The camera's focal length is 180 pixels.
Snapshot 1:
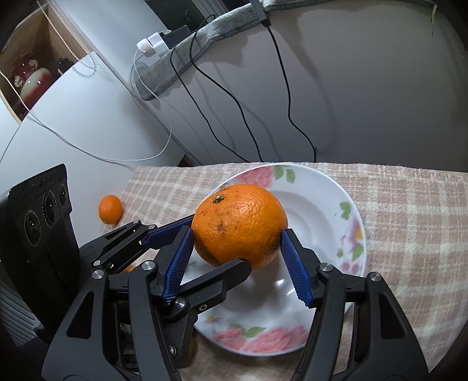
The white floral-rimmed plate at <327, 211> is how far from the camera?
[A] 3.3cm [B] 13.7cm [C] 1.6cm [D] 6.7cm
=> [B]
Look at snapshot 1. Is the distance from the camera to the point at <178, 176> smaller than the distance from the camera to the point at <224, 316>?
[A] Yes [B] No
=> [B]
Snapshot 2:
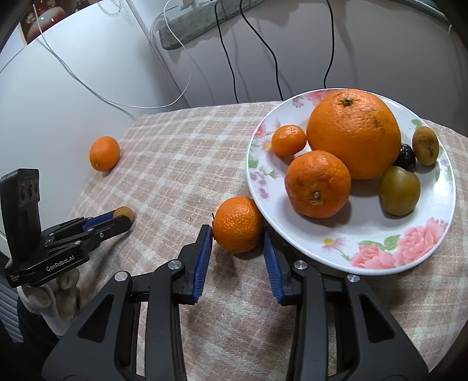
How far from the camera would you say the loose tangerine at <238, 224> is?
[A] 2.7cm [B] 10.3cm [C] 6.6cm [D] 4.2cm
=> [B]
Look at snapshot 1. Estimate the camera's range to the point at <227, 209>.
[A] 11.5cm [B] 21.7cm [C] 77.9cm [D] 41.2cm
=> [A]
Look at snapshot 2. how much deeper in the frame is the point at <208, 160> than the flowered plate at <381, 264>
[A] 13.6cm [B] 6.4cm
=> [A]
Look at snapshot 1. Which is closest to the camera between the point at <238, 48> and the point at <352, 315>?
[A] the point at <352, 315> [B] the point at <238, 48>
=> [A]
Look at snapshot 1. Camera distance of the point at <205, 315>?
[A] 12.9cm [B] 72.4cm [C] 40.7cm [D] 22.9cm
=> [A]
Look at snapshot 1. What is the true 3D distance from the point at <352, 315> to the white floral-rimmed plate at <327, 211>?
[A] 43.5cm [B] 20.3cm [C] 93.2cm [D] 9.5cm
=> [D]
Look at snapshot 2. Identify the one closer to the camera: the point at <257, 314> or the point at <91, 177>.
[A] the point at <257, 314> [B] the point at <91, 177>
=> [A]
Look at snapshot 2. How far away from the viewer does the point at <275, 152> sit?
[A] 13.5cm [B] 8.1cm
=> [A]
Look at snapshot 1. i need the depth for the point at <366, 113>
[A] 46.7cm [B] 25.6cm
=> [B]
